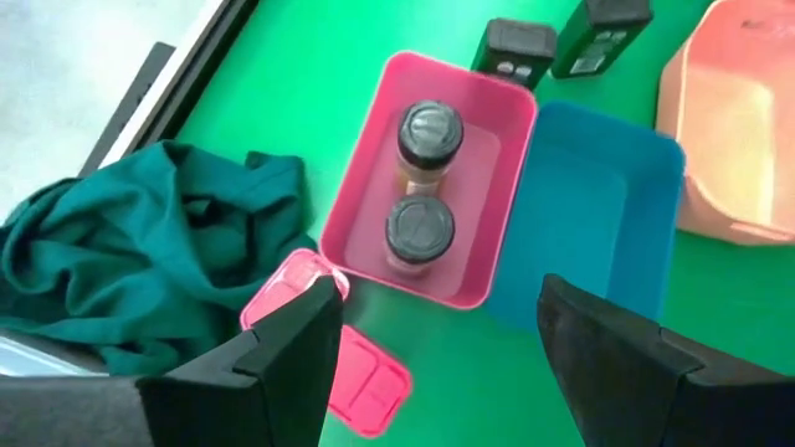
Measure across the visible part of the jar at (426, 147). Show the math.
Physical size: about 4.0 cm
Edge pixels: (399, 147), (458, 147)
Size in pixels = 458 - 399 = 59 px
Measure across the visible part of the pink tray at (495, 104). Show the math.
Physical size: about 19.0 cm
Edge pixels: (397, 287), (469, 71)
Size in pixels = sqrt((469 - 397)^2 + (287 - 71)^2) = 228 px
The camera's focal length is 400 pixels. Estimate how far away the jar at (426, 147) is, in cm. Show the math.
Depth = focal length * physical size / size in pixels = 400 * 4.0 / 59 = 27.1 cm
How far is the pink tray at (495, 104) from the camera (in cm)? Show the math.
Depth = focal length * physical size / size in pixels = 400 * 19.0 / 228 = 33.3 cm
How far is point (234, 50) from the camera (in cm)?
38.9
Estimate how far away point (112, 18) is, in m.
1.336
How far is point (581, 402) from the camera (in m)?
0.083
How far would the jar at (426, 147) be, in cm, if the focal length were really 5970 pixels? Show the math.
Depth = focal length * physical size / size in pixels = 5970 * 4.0 / 59 = 404.7 cm
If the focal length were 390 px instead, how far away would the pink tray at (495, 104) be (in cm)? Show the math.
Depth = focal length * physical size / size in pixels = 390 * 19.0 / 228 = 32.5 cm
